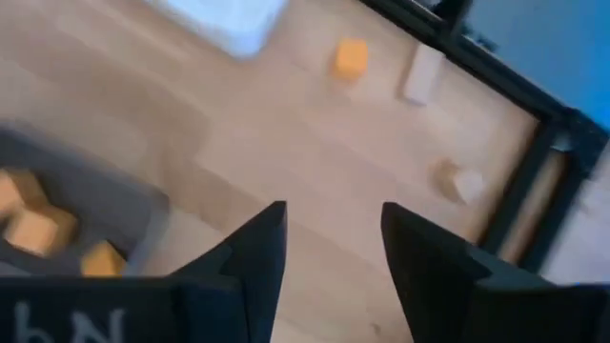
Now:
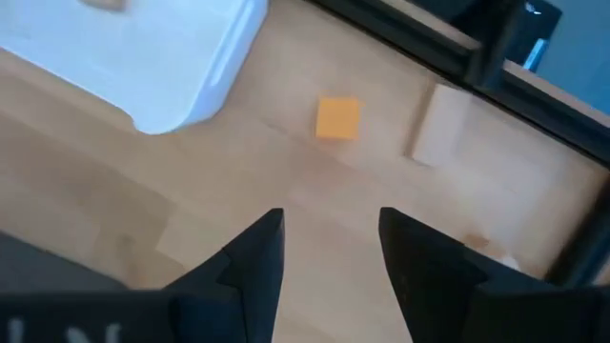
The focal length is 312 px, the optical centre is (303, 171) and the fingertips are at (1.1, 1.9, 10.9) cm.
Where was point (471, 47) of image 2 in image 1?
[441, 17]
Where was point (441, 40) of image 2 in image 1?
[419, 10]
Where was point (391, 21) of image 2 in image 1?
out of view
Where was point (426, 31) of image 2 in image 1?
[408, 3]
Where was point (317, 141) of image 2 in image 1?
[332, 79]
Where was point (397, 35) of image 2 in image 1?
[389, 5]
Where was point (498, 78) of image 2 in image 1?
[460, 40]
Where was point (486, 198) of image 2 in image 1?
[455, 132]
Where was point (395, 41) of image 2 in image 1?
[387, 9]
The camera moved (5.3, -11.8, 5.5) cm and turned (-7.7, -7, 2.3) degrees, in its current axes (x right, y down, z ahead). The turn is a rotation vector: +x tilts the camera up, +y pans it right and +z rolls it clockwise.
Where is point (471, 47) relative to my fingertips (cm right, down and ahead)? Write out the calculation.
In image 1: (441, 17)
Lens distortion: small
Without the rotation = (441, 17) rotated by (7.7, 7, -2.3) degrees = (496, -60)
Parallax in y = -60 − 47 = -107 px
Pixels from centre = -60 − 171 = -231 px
Depth = (focal length × move down − pixels from centre × move ahead) / parallax = (312 × (-11.8) − (-231) × 5.5) / (-107) = (-3681.6 − (-1270.5)) / (-107) = -2411.1 / (-107) = 22.5 cm
Right of the camera ≈ 12.2 cm
Down from the camera ≈ -9.1 cm
From the fingertips = (right, down, depth) − fingertips = (12.2, -9.1, 22.5) − (1.1, 1.9, 10.9) = (11.1, -11.0, 11.6) cm
Between the fingers? no
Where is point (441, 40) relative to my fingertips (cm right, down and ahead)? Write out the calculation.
In image 1: (419, 10)
Lens distortion: small
Without the rotation = (419, 10) rotated by (7.7, 7, -2.3) degrees = (469, -65)
Parallax in y = -65 − 40 = -105 px
Pixels from centre = -65 − 171 = -236 px
Depth = (focal length × move down − pixels from centre × move ahead) / parallax = (312 × (-11.8) − (-236) × 5.5) / (-105) = (-3681.6 − (-1298)) / (-105) = -2383.6 / (-105) = 22.7 cm
Right of the camera ≈ 10.2 cm
Down from the camera ≈ -9.7 cm
From the fingertips = (right, down, depth) − fingertips = (10.2, -9.7, 22.7) − (1.1, 1.9, 10.9) = (9.1, -11.6, 11.8) cm
Between the fingers? no
